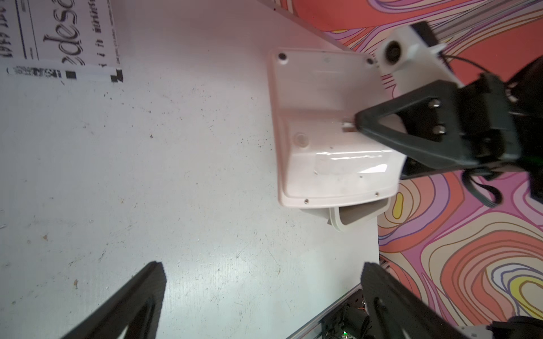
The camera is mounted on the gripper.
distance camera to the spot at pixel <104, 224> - 25 centimeters
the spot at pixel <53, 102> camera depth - 23 centimeters
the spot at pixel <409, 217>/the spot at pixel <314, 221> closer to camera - The spot at pixel <314, 221>
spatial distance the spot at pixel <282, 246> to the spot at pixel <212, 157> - 24 centimeters
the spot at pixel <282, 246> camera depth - 43 centimeters
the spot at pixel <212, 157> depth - 34 centimeters
